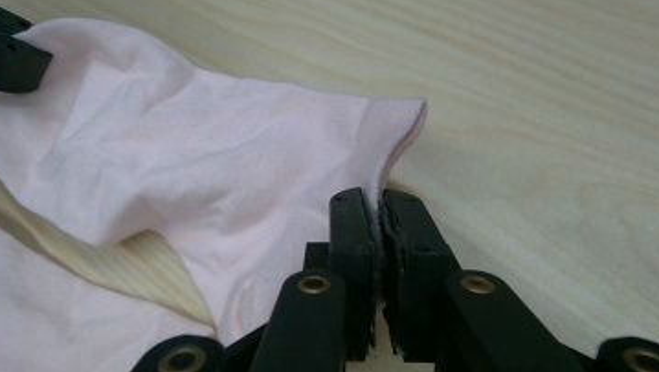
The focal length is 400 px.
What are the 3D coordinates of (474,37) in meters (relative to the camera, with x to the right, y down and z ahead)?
(0.061, -0.062, 0.167)

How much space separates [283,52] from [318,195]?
9.5 cm

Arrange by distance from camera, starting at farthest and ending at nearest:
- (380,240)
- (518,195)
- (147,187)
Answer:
(518,195) > (147,187) > (380,240)

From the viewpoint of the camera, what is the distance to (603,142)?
0.138 metres

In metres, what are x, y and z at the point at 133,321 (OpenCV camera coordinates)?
(-0.064, 0.044, 0.130)

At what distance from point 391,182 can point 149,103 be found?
86 millimetres

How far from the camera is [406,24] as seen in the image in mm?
176

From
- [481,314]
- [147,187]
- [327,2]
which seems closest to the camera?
[481,314]

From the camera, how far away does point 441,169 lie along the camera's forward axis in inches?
5.61

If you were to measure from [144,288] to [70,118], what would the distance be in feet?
0.215

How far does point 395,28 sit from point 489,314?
5.72 inches

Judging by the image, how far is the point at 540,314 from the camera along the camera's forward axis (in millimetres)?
117

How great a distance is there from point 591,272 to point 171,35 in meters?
0.201

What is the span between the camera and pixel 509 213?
132 mm

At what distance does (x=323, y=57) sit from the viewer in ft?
0.573

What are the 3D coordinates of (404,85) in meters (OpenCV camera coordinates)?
(0.030, -0.041, 0.161)

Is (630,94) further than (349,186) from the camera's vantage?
Yes

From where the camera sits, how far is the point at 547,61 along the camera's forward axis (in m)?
0.156

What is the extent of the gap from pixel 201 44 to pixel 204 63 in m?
0.012

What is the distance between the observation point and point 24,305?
0.135 meters

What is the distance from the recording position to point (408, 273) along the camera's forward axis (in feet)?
0.241

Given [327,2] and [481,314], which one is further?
[327,2]
